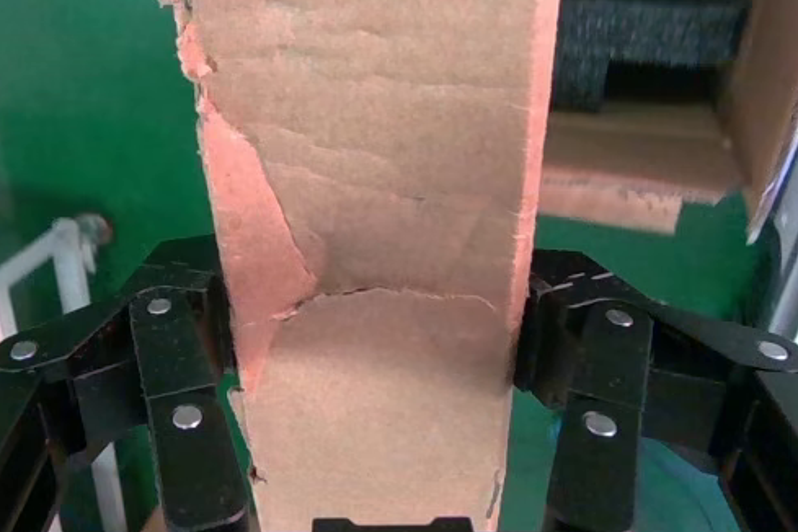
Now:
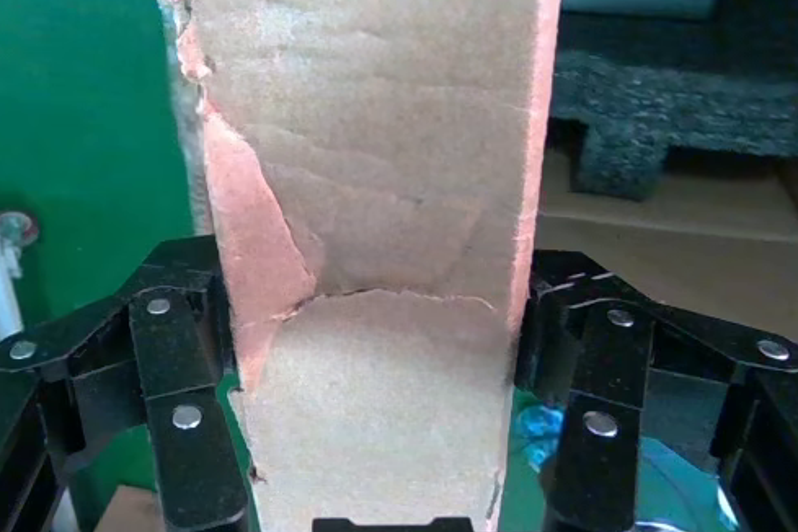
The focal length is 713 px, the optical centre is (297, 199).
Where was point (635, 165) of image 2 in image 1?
[586, 80]
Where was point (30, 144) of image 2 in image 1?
[111, 153]
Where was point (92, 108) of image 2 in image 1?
[168, 120]
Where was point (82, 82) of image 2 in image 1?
[161, 96]
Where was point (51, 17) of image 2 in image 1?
[138, 38]
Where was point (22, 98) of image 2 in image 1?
[107, 111]
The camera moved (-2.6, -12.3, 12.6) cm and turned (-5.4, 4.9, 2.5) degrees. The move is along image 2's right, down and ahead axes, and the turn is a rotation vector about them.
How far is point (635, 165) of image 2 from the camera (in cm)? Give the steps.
Same point in image 1: (586, 80)
Lens distortion: small
With the camera's turn undone = (586, 80) rotated by (5.4, -4.9, -2.5) degrees = (516, 3)
Shift in y = 3 - 165 = -162 px
Pixels from centre = 3 - 199 = -196 px
Depth = (focal length × move down - pixels from centre × move ahead) / shift = (713 × (-12.3) - (-196) × 12.6) / (-162) = (-8769.9 - (-2469.6)) / (-162) = -6300.3 / (-162) = 38.9 cm
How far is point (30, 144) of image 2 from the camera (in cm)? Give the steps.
Same point in image 1: (111, 153)
Lens distortion: small
With the camera's turn undone = (111, 153) rotated by (5.4, -4.9, -2.5) degrees = (38, 93)
Shift in y = 93 - 144 = -51 px
Pixels from centre = 93 - 199 = -106 px
Depth = (focal length × move down - pixels from centre × move ahead) / shift = (713 × (-12.3) - (-106) × 12.6) / (-51) = (-8769.9 - (-1335.6)) / (-51) = -7434.3 / (-51) = 145.8 cm
